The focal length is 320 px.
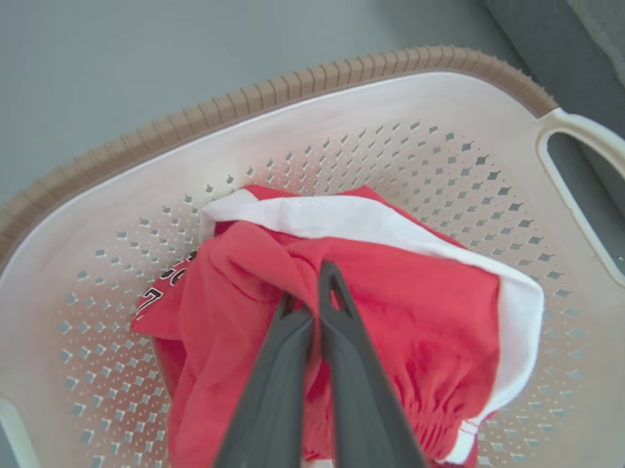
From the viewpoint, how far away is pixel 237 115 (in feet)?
0.534

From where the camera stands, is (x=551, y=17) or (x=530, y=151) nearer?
(x=530, y=151)

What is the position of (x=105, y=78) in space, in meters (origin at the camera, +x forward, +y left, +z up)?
(0.333, 0.215, 0.161)

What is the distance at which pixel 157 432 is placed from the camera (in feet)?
0.698

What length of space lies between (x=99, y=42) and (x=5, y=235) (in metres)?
0.304

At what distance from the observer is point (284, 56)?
1.245ft

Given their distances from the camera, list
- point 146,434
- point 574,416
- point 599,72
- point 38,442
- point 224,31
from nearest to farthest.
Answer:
point 38,442 < point 574,416 < point 146,434 < point 599,72 < point 224,31

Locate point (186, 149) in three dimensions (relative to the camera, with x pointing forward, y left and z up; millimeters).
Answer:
(165, 64, 43)

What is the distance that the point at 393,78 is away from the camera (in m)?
0.176

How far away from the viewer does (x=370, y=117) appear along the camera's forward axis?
0.658 feet

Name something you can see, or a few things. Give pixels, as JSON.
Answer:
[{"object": "red shorts", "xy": [426, 312]}, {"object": "basket", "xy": [167, 123]}]

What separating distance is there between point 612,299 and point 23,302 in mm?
307

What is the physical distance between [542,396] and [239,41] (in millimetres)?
438

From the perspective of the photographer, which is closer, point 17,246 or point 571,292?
point 17,246

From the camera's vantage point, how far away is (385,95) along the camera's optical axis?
0.610ft

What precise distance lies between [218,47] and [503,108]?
1.050 ft

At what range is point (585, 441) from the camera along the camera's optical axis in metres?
0.146

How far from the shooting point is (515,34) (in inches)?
12.42
